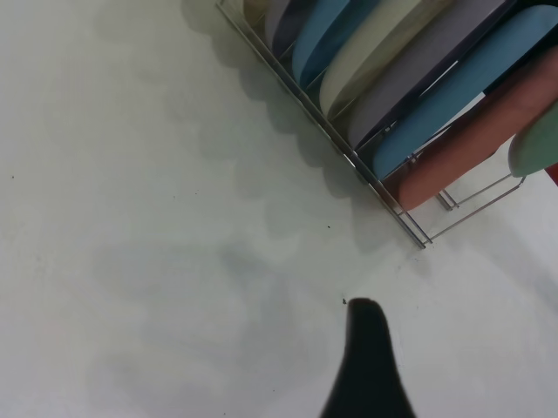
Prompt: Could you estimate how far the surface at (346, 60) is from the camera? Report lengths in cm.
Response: 40.3 cm

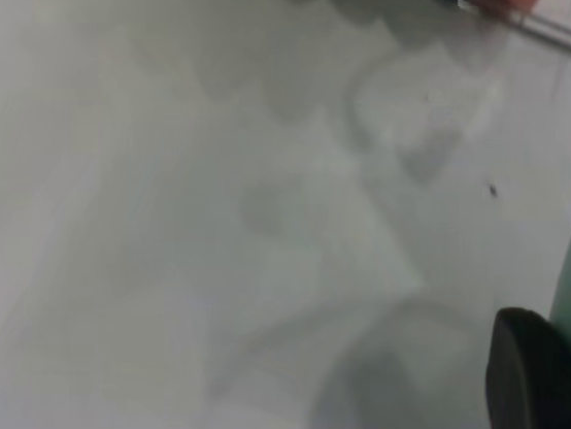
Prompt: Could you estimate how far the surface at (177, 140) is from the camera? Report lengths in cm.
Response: 30.9 cm

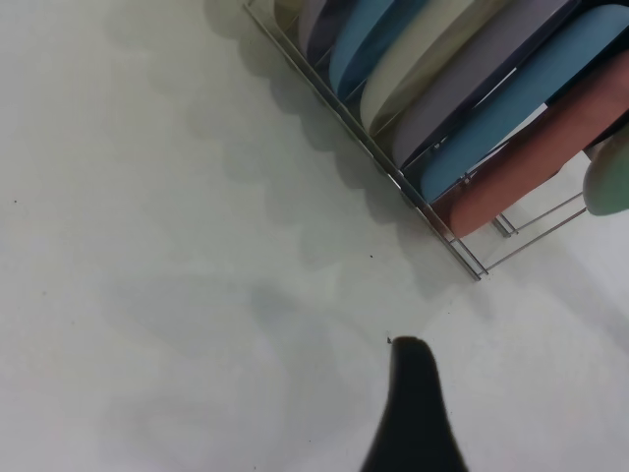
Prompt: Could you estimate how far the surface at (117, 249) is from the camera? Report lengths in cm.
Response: 31.9 cm

